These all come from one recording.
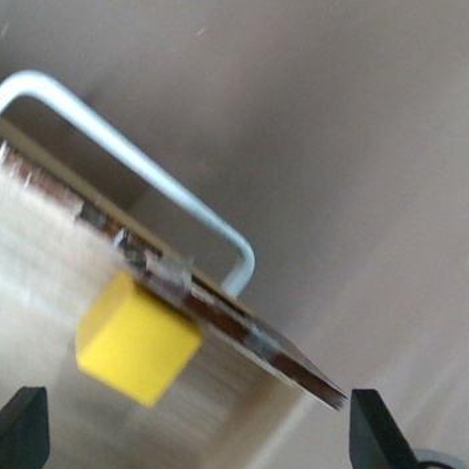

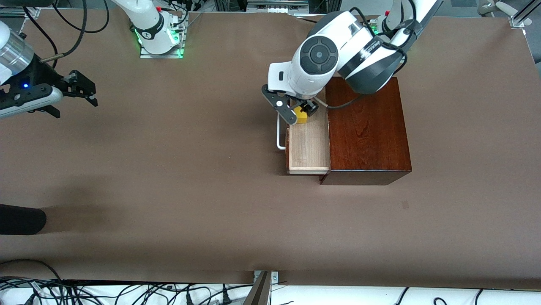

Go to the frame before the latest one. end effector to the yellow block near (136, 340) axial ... 113 mm
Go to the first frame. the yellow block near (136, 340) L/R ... left
